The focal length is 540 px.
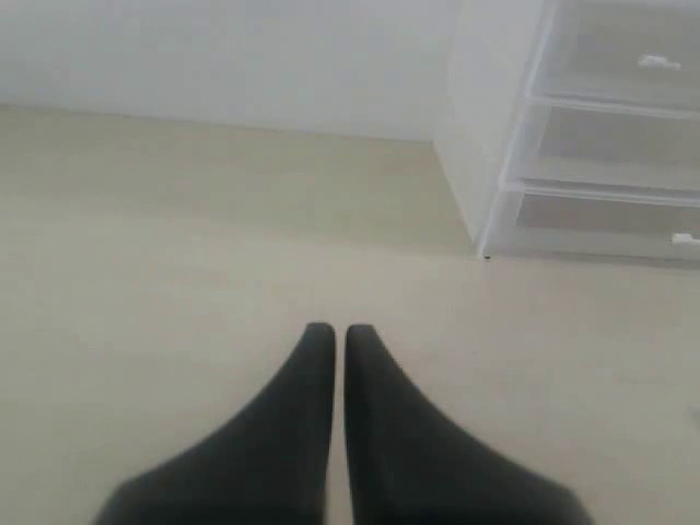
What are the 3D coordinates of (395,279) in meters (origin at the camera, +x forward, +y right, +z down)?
(0.426, 0.038, 0.033)

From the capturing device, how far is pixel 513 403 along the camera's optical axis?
33.2 centimetres

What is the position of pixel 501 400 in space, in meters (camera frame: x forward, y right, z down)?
(0.332, 0.094, 0.100)

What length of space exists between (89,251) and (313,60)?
335mm

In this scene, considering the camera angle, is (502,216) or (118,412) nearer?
(118,412)

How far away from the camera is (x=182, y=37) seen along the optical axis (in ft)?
1.980

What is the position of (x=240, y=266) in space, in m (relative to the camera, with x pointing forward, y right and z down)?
(0.425, -0.085, 0.022)

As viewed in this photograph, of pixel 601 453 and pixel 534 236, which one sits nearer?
pixel 601 453

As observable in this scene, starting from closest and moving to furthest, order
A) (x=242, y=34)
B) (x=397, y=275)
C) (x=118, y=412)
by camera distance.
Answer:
(x=118, y=412) < (x=397, y=275) < (x=242, y=34)

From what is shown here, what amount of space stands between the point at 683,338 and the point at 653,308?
0.032 meters

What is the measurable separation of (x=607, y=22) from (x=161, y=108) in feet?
1.579

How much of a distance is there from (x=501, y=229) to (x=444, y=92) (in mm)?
238

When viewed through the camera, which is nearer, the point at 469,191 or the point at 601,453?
the point at 601,453

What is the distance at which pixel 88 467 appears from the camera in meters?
0.277

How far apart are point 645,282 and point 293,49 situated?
0.431m

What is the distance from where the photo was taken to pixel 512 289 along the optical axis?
0.426 meters

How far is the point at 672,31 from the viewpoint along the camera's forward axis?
0.388 meters

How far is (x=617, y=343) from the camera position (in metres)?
0.383

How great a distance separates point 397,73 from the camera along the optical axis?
0.637m

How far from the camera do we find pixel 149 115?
25.51 inches

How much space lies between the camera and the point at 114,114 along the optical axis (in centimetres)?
65.4

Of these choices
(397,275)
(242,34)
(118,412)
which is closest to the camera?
(118,412)

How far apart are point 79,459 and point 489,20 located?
458mm
